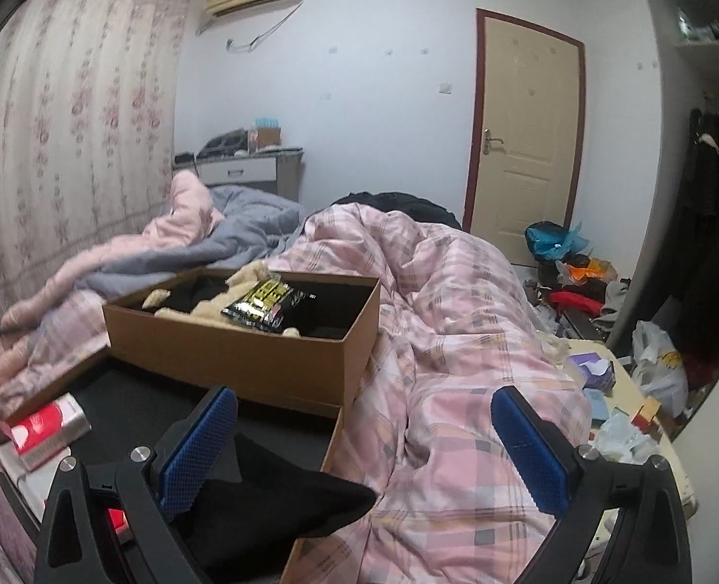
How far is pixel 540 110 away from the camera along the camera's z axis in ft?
5.436

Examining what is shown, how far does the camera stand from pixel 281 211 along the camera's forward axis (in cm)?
79.0

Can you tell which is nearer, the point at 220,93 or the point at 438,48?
the point at 438,48

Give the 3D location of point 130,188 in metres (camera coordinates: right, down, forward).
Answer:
(-1.444, -0.673, 1.438)

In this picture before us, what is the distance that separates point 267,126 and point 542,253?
2.095 m

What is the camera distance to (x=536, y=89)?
1.585 m

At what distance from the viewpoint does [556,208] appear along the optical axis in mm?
1976

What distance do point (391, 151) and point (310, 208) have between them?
2.450ft

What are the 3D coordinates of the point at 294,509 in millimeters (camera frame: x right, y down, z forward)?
(-33, 110, 123)

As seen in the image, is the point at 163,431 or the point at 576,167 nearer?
the point at 163,431

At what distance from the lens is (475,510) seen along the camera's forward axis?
168 millimetres

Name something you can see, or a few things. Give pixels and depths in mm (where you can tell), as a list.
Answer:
- brown cardboard box (265, 356): 233 mm
- pink plaid quilt (461, 361): 399 mm
- door (525, 129): 1760 mm
- box lid (141, 400): 243 mm
- beige plush toy (244, 287)
- black cloth (285, 509): 122 mm

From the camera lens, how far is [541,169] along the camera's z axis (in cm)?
186.9

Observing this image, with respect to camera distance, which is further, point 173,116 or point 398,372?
point 173,116

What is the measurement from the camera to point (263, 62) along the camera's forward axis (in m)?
1.753

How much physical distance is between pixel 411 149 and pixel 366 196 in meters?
1.082

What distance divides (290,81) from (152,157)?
1129mm

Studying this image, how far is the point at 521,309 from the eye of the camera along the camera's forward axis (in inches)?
20.98
